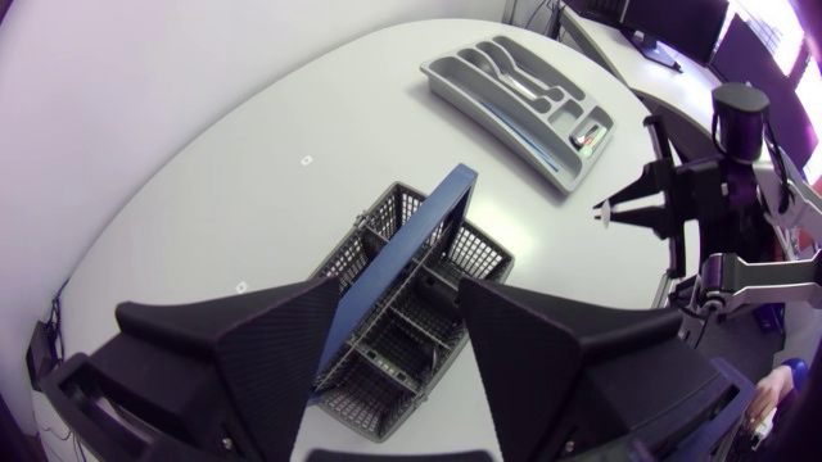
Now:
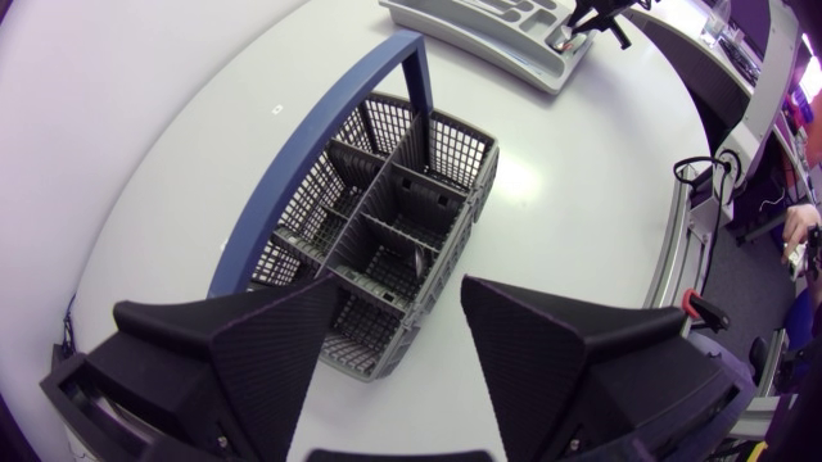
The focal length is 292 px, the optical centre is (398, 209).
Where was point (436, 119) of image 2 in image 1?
[464, 228]
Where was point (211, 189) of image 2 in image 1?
[230, 225]
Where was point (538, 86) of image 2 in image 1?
[553, 183]
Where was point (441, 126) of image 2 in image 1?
[467, 234]
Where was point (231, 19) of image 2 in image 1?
[271, 47]
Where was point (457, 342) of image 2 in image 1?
[444, 407]
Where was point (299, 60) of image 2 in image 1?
[333, 110]
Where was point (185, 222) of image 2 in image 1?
[199, 251]
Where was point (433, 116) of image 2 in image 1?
[463, 225]
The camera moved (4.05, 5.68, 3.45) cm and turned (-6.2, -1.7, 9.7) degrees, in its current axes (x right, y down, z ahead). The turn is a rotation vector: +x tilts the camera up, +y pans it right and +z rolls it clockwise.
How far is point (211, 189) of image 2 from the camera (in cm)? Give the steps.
Match in image 1: (230, 225)
Lens distortion: too large to triangulate
Depth by eye ≈ 39.3 cm
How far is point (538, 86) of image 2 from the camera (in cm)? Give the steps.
Match in image 1: (553, 183)
Lens distortion: too large to triangulate
Depth by eye ≈ 38.0 cm
